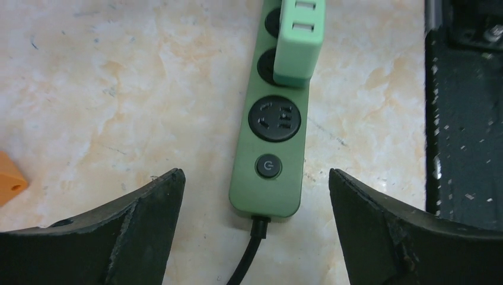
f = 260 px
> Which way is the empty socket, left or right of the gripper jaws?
right
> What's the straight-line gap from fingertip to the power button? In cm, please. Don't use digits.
two centimetres
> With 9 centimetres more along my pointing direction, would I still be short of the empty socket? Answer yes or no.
no
